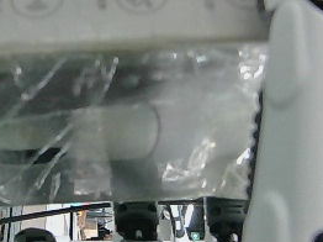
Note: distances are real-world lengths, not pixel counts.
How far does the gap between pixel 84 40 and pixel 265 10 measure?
0.103 ft

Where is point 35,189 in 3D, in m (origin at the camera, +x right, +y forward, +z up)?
(-0.031, 0.139, -0.017)

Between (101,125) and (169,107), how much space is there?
14 mm

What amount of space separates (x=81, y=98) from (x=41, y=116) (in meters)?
0.010

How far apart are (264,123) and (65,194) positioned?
0.073 meters

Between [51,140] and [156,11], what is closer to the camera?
[156,11]

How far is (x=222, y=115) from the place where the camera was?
4.62 inches

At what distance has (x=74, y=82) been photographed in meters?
0.104

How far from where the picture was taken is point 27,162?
127mm

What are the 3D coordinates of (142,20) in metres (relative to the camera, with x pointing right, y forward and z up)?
(-0.003, 0.099, 0.017)

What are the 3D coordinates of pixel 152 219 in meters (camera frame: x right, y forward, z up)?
(-0.004, 0.208, -0.035)

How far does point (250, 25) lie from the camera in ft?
0.327

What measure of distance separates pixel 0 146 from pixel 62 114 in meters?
0.019

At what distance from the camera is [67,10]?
0.325 feet

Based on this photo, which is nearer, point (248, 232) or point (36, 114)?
point (248, 232)

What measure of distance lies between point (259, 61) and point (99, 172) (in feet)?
0.164

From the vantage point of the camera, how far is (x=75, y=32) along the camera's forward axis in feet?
0.317

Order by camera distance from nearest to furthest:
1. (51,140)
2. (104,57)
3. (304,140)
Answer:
(304,140) < (104,57) < (51,140)

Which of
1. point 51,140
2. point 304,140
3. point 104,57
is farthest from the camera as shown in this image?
point 51,140

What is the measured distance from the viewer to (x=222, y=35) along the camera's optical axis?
9.9cm

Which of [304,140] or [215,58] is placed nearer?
[304,140]

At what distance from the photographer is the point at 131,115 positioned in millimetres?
115

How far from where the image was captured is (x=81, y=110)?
11.2 cm
